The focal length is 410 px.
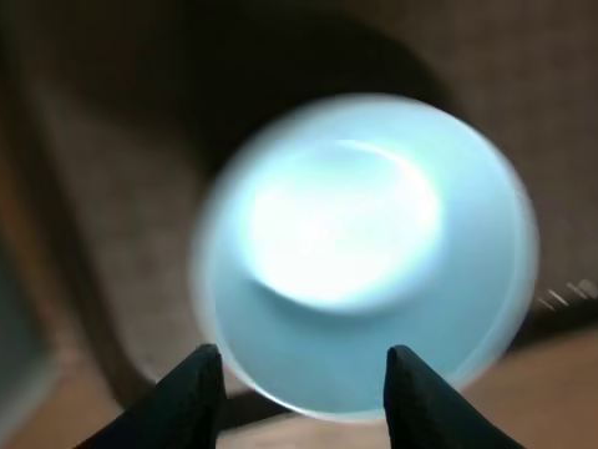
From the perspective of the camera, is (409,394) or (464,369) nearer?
(409,394)

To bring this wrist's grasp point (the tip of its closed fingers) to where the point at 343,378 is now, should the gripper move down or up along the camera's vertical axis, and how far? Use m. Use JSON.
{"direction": "down", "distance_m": 0.032}

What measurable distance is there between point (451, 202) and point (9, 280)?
193 millimetres

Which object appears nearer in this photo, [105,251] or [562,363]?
[105,251]

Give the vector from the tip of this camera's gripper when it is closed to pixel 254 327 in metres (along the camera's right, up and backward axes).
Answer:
(-0.018, -0.010, -0.078)

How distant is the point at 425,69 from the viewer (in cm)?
17.3

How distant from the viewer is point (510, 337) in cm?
21.2

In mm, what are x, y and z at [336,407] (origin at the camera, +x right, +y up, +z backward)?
(15, -74, -164)

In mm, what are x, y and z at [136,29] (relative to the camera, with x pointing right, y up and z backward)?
(-63, 75, -155)

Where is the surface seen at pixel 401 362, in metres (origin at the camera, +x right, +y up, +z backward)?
(0.021, -0.028, -0.083)

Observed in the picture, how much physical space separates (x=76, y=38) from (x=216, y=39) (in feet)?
0.173

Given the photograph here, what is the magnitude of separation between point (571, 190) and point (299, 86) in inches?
5.54

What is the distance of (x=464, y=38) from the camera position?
172 mm

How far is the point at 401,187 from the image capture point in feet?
0.600

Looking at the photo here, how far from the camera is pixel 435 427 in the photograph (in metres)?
0.061

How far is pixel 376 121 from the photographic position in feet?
0.561

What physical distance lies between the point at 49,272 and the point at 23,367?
4.0 cm

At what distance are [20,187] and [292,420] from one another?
6.58 inches

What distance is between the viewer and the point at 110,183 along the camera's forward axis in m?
0.168

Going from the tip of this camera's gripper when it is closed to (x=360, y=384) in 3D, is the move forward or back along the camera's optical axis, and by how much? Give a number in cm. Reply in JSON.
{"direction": "forward", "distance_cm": 7.6}

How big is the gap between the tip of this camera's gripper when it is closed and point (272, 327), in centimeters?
8.5

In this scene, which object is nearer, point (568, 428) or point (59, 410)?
point (59, 410)

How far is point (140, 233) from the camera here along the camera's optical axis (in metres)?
0.174

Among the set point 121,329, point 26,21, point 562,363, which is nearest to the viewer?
point 26,21

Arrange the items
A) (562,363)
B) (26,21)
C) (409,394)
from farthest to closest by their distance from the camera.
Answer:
(562,363)
(26,21)
(409,394)

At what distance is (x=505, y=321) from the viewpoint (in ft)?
0.532

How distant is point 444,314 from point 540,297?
0.068 m
